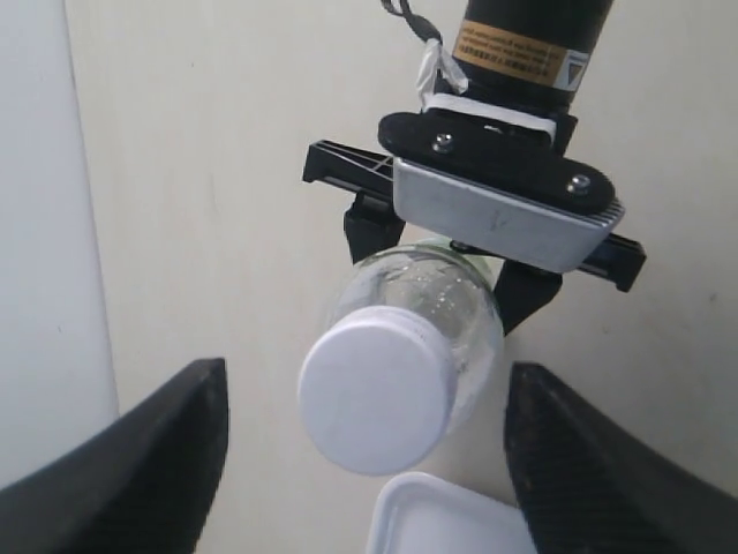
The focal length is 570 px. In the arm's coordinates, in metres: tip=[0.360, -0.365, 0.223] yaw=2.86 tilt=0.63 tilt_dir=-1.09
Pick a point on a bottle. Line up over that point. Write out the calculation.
Bottle: pixel (444, 294)
Going straight down, the gripper lands at: (408, 390)
Gap right in the picture: about -0.008 m (measured in the arm's xy plane; from this camera angle, the point appears right of the landing spot)
Gap up in the picture: about 0.024 m
Picture right, in the arm's axes = (cos(yaw), sin(yaw)) = (cos(2.86), sin(2.86)) = (-0.961, 0.278)
Picture up, in the arm's axes = (-sin(yaw), cos(yaw)) = (-0.278, -0.961)
Move = gap right * picture right + gap up * picture up = -0.008 * (-0.961, 0.278) + 0.024 * (-0.278, -0.961) = (0.001, -0.025) m
Target = tip + move = (0.360, -0.365) + (0.001, -0.025) = (0.361, -0.390) m
Distance to move = sqrt(0.001^2 + (-0.025)^2) = 0.025 m
Lined up already (within 0.02 m)? 0.025 >= 0.02, so no
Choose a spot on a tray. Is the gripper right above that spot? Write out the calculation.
Tray: pixel (450, 521)
Going straight down, the gripper lands at: (408, 390)
Gap right in the picture: about -0.068 m (measured in the arm's xy plane; from this camera angle, the point appears right of the landing spot)
Gap up in the picture: about -0.115 m
Picture right, in the arm's axes = (cos(yaw), sin(yaw)) = (cos(2.86), sin(2.86)) = (-0.961, 0.278)
Picture up, in the arm's axes = (-sin(yaw), cos(yaw)) = (-0.278, -0.961)
Move = gap right * picture right + gap up * picture up = -0.068 * (-0.961, 0.278) + (-0.115) * (-0.278, -0.961) = (0.097, 0.092) m
Target = tip + move = (0.360, -0.365) + (0.097, 0.092) = (0.457, -0.273) m
Distance to move = sqrt(0.097^2 + 0.092^2) = 0.134 m
Lined up (within 0.02 m)? 0.134 >= 0.02, so no
